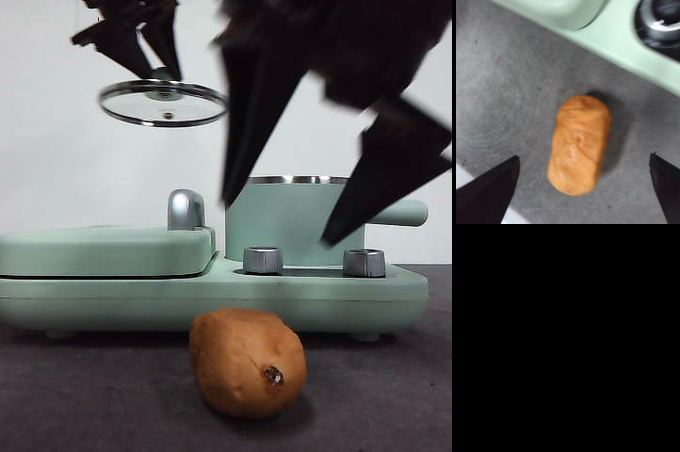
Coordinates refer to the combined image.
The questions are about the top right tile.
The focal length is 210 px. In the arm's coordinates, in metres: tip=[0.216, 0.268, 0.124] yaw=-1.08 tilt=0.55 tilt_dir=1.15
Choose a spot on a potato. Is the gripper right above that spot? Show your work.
Potato: at (579, 144)
Going straight down, the gripper lands at: (619, 145)
Error right in the image ≈ -0.024 m
Error up in the image ≈ 0.004 m
Image right, in the arm's axes = (cos(yaw), sin(yaw)) = (cos(-1.08), sin(-1.08)) = (0.471, -0.882)
Image up, in the arm's axes = (-sin(yaw), cos(yaw)) = (0.882, 0.471)
Move = error right × image right + error up × image up = -0.024 × (0.471, -0.882) + 0.004 × (0.882, 0.471) = (-0.008, 0.023) m
New position = tip + move = (0.216, 0.268) + (-0.008, 0.023) = (0.208, 0.291) m
Distance to move = √((-0.008)² + 0.023²) = 0.024 m
Lined up (within 0.02 m)? 0.024 ≥ 0.02, so no
